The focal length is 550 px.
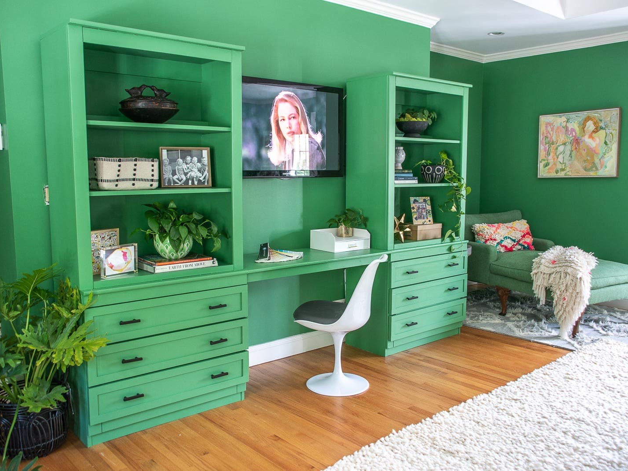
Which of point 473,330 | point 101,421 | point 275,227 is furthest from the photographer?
point 473,330

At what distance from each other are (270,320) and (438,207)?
163 cm

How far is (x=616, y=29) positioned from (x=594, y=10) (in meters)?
0.69

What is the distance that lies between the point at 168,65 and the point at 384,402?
2205mm

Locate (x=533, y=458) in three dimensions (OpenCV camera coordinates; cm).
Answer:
(96, 98, 241)

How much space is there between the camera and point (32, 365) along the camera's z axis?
101 inches

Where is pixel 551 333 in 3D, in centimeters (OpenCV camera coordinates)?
(183, 75, 423)

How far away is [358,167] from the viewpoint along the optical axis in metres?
3.87

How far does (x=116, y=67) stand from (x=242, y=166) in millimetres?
863

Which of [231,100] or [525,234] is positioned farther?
[525,234]

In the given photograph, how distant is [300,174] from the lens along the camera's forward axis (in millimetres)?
3631

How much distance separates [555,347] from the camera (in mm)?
3942

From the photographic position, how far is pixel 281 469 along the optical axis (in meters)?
2.37

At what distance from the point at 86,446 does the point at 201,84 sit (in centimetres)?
197

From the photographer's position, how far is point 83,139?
243 centimetres

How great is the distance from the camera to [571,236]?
534 centimetres

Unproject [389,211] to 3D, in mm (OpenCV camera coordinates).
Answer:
(515, -162, 3732)

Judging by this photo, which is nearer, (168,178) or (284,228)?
(168,178)

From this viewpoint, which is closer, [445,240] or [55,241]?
[55,241]

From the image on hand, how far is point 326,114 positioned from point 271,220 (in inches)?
32.4

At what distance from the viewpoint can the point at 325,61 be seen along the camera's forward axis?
3.81 m

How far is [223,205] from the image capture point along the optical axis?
3014 mm

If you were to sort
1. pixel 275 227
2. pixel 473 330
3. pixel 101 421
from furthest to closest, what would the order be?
pixel 473 330
pixel 275 227
pixel 101 421
